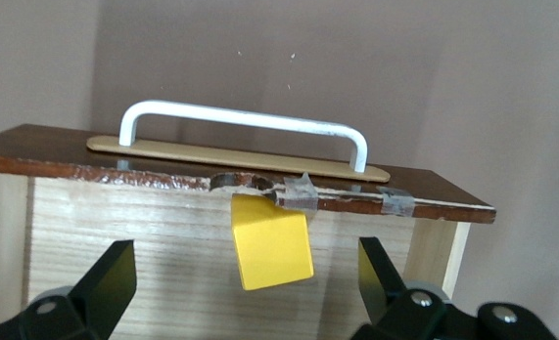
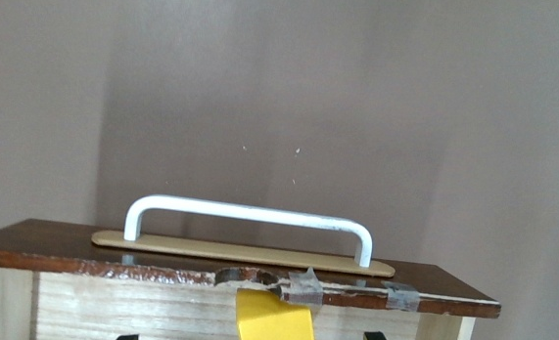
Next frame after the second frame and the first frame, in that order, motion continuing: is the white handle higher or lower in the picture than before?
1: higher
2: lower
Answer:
1: higher
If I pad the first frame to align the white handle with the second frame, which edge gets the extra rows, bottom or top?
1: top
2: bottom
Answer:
1: top
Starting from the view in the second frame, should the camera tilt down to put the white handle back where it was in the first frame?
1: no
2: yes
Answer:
2: yes
